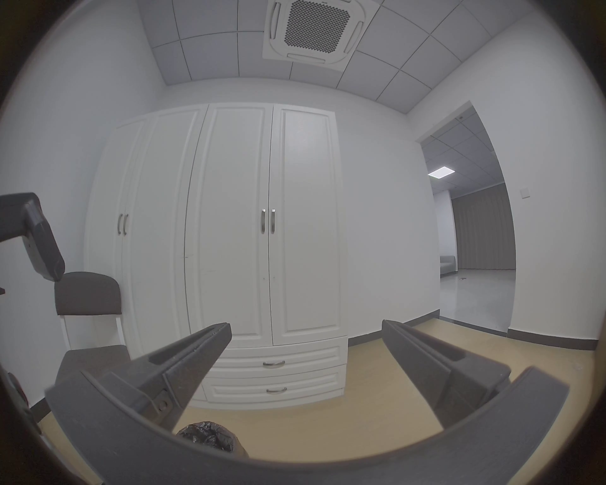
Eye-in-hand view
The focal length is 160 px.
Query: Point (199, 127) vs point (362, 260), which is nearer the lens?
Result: point (199, 127)
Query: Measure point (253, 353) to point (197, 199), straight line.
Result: 785 millimeters
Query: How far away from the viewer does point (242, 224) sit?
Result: 721 millimeters
